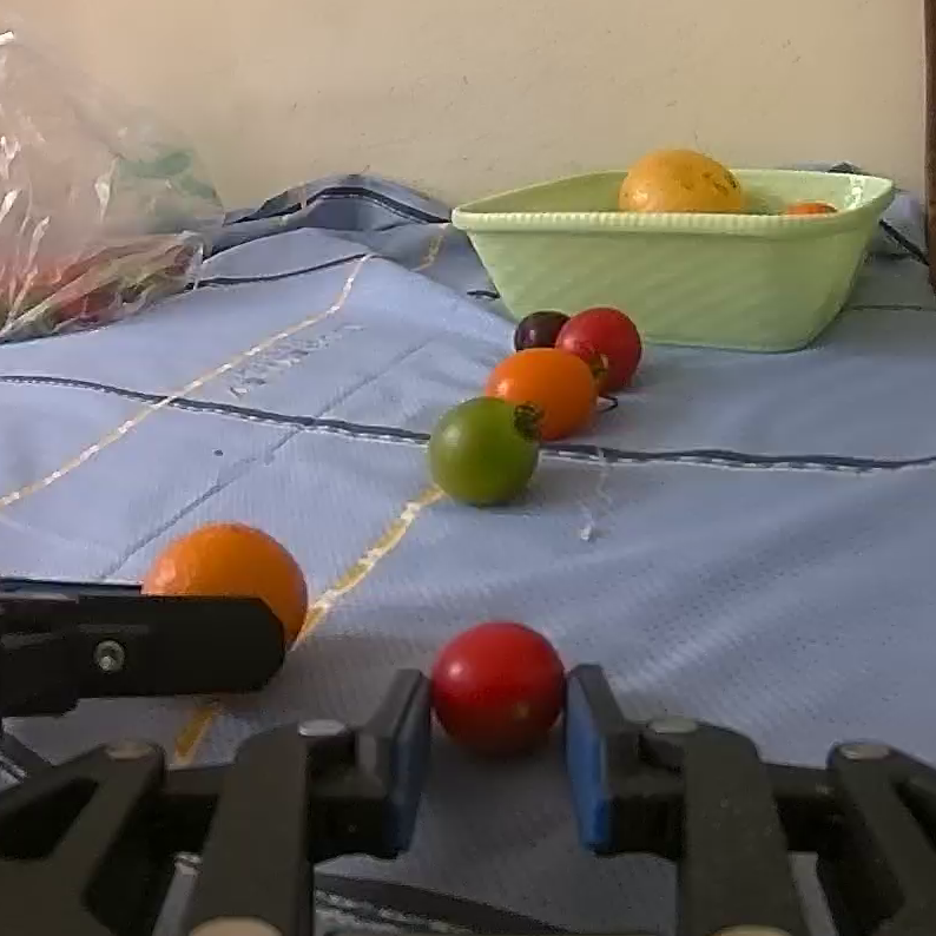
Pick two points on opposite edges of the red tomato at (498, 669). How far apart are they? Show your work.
Physical span ≈ 2.4 cm
Edge pixels: (498, 621), (498, 757)
Span in pixels = 757 − 621 = 136 px
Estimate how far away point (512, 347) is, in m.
0.36
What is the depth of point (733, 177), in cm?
44.6
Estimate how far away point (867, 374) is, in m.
0.30
